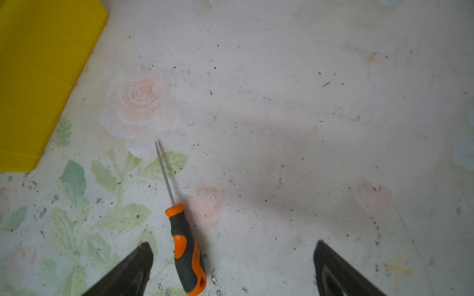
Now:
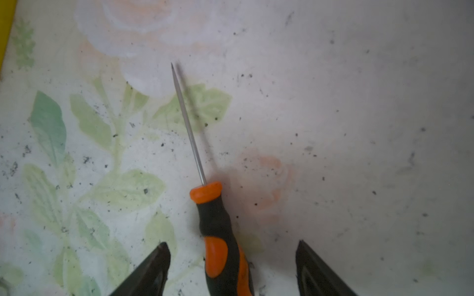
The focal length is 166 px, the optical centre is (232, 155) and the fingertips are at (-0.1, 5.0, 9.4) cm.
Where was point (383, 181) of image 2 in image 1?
[269, 194]
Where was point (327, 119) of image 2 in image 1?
[238, 164]
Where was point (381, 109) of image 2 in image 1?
[262, 157]
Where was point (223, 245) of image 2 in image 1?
[183, 239]
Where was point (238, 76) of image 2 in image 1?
[192, 145]
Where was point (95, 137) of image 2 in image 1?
[106, 185]
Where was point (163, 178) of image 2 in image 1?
[149, 207]
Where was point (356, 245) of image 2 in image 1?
[262, 232]
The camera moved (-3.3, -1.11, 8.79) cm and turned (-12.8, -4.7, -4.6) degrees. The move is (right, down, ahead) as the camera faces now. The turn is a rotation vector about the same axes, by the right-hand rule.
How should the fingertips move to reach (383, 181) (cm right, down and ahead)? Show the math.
Match in image 1: (269, 194)
Lens distortion: small
Corrected for the turn = (269, 194) rotated by (12.8, 4.7, 4.6) degrees = (281, 160)
Parallax in x = 281 - 383 = -102 px
Pixels from centre = 281 - 232 = 49 px
Depth = (focal length * move right - pixels from centre * move ahead) / parallax = (166 * (-3.3) - 49 * 8.79) / (-102) = (-547.8 - 430.71) / (-102) = -978.51 / (-102) = 9.6 cm
Right of the camera = (x - centre x) * depth / focal length = (383 - 232) * 9.6 / 166 = 8.7 cm
Down from the camera = (y - centre y) * depth / focal length = (181 - 155) * 9.6 / 166 = 1.5 cm
Offset = (right, down, depth) - fingertips = (8.7, 1.5, 9.6) - (-0.1, 5.0, 9.4) = (8.8, -3.5, 0.2) cm
Between the fingers? no
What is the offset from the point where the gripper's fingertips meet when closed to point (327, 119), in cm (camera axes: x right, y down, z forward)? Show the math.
Match in image 1: (238, 164)
Lens distortion: small
Corrected for the turn = (238, 164) rotated by (12.8, 4.7, 4.6) degrees = (253, 128)
Parallax in x = 253 - 327 = -74 px
Pixels from centre = 253 - 232 = 21 px
Depth = (focal length * move right - pixels from centre * move ahead) / parallax = (166 * (-3.3) - 21 * 8.79) / (-74) = (-547.8 - 184.59) / (-74) = -732.39 / (-74) = 9.9 cm
Right of the camera: about 5.7 cm
Down from the camera: about -2.0 cm
Offset = (right, down, depth) - fingertips = (5.7, -2.0, 9.9) - (-0.1, 5.0, 9.4) = (5.8, -7.0, 0.5) cm
Between the fingers? no
